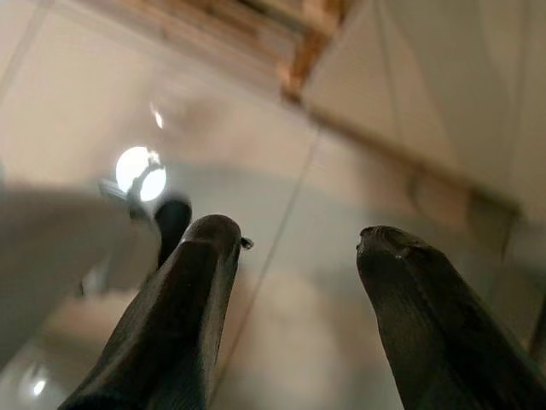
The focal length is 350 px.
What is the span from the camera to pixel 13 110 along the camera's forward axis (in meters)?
0.630

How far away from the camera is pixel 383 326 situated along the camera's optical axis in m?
0.085

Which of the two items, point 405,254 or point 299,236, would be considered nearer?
point 405,254

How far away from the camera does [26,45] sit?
63.5 cm

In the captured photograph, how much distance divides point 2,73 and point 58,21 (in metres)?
0.137

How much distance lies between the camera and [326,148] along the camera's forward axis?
66.5 centimetres

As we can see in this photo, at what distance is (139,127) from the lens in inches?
25.18

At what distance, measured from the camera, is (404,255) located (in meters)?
0.073

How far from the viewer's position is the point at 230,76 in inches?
24.85

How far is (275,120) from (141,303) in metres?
0.610

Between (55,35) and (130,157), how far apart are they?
0.262 m

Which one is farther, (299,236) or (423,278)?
(299,236)

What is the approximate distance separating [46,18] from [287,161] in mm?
518

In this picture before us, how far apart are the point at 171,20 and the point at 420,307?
688 mm

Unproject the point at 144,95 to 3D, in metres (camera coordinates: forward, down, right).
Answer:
(0.636, -0.194, -0.238)

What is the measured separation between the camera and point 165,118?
64.1 centimetres

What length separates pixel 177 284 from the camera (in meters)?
0.065

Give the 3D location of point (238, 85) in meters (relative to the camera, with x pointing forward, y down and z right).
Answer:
(0.634, -0.211, -0.064)

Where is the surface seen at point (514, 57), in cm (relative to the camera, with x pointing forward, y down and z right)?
(32.5, -13.5, 22.8)

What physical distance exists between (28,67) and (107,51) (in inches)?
5.79

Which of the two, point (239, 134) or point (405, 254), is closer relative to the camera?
point (405, 254)
